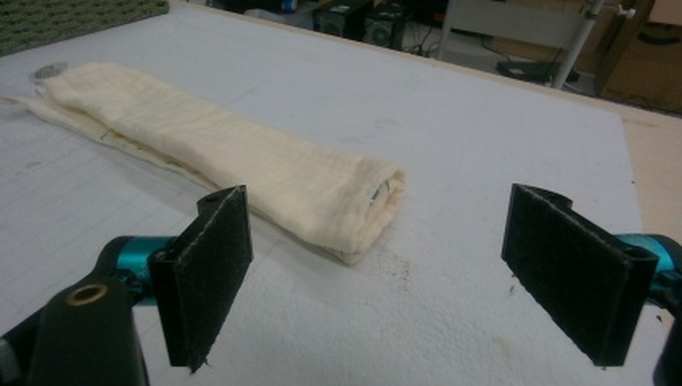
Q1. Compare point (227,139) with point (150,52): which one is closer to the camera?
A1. point (227,139)

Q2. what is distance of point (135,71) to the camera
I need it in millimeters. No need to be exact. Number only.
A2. 312

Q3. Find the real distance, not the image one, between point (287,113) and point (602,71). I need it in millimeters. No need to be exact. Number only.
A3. 2352

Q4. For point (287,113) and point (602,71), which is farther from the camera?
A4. point (602,71)

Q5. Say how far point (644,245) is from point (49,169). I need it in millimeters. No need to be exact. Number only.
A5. 310

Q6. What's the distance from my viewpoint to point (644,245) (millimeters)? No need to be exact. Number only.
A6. 73

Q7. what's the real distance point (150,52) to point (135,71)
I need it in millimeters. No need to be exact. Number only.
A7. 106

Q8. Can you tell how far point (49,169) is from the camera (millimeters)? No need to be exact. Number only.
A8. 236

